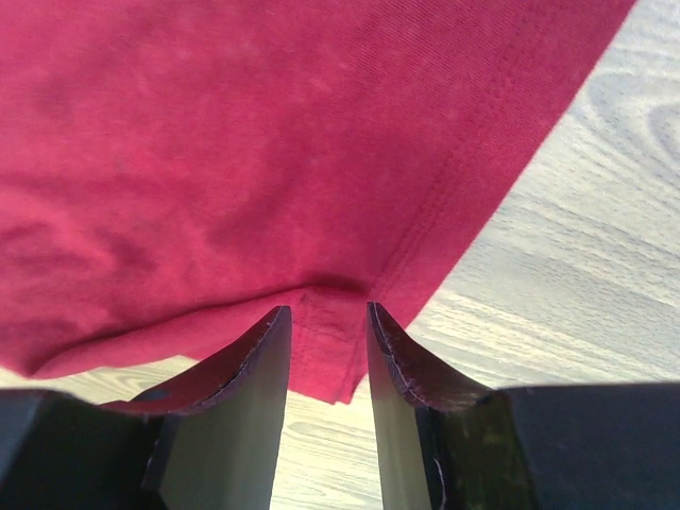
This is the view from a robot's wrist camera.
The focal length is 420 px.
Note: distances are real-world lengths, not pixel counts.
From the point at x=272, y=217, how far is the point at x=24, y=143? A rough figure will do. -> ~9 centimetres
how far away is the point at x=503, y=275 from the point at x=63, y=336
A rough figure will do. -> ~20 centimetres
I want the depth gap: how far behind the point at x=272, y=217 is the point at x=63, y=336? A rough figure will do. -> ~4 centimetres
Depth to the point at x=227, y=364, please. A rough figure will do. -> ~9 centimetres
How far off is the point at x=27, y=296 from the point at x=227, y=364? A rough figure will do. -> ~16 centimetres
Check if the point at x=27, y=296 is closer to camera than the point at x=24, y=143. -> no
